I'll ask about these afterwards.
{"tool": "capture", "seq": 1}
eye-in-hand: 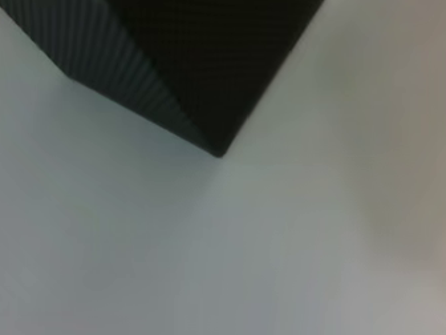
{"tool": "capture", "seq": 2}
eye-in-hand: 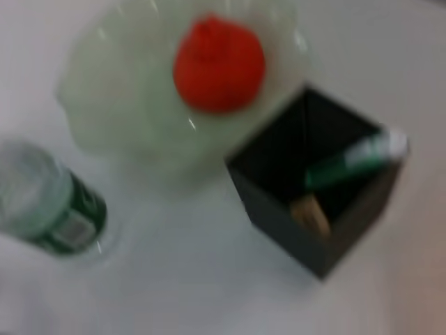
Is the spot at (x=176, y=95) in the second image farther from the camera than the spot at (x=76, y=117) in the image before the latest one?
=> Yes
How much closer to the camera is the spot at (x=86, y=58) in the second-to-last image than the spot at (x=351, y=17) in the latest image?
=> 158 millimeters
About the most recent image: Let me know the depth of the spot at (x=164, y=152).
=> Around 370 millimeters
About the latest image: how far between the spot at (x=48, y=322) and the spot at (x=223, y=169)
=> Around 177 millimeters
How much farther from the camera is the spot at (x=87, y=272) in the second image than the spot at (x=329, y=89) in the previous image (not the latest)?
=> 64 millimeters
